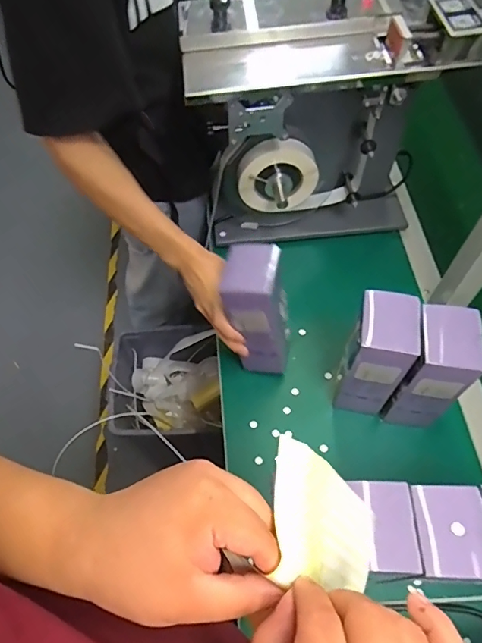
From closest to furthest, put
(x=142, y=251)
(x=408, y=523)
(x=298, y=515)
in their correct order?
1. (x=298, y=515)
2. (x=408, y=523)
3. (x=142, y=251)

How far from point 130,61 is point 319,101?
286mm

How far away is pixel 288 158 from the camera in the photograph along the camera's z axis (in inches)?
29.31

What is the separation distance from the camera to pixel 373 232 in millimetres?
868

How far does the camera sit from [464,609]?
56.4 centimetres

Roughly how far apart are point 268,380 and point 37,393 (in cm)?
170.0

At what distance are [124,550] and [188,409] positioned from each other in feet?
2.86

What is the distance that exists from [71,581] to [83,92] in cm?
59.4

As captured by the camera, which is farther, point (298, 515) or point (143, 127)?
point (143, 127)

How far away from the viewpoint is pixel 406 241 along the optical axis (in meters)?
0.86

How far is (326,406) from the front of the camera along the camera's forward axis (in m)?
0.70

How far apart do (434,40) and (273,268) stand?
34.8cm

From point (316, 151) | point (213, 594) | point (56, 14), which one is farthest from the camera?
point (316, 151)

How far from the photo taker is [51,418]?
2138 mm

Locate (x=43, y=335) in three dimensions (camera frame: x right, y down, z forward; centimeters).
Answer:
(-87.0, 6.2, 198.8)

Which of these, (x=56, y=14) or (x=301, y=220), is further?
(x=301, y=220)

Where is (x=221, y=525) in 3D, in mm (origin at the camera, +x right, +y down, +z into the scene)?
(-11, 110, 250)

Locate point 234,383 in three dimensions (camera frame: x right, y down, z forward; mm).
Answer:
(-11, 95, 712)

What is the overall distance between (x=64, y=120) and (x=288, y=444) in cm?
52.7

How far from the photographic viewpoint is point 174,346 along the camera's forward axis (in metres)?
1.10

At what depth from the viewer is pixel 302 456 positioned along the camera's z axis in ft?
1.02

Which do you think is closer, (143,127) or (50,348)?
(143,127)

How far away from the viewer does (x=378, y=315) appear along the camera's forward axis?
23.39 inches
